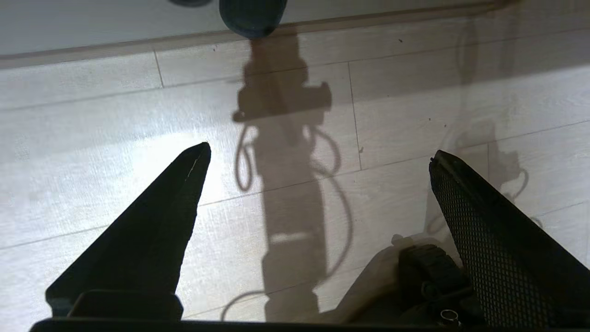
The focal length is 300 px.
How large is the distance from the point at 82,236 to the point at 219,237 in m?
0.216

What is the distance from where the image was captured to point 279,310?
22.97 inches

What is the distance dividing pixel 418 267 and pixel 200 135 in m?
0.452

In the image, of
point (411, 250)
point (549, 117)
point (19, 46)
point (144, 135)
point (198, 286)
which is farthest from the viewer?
point (549, 117)

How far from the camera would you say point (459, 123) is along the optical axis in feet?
1.980

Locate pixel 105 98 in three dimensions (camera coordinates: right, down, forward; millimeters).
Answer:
(-289, -107, 453)

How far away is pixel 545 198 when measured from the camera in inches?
27.20

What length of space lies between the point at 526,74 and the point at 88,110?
0.817 m

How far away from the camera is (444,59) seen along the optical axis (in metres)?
0.570

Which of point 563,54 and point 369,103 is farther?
point 563,54

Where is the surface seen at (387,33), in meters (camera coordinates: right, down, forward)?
(0.165, -0.242, 0.536)

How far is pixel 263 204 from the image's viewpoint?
1.769 feet

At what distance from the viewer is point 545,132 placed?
2.155 ft

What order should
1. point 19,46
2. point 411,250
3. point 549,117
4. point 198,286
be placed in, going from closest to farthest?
point 19,46 → point 198,286 → point 411,250 → point 549,117

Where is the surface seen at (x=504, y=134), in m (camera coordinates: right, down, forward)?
(0.443, -0.073, 0.633)

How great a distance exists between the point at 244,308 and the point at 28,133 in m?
0.452

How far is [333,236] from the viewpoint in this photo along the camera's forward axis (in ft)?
1.912

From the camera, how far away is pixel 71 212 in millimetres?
470

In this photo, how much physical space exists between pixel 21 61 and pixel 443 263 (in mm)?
715

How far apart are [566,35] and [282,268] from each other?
0.755 metres

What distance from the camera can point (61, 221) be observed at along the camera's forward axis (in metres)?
0.470

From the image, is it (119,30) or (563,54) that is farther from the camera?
(563,54)
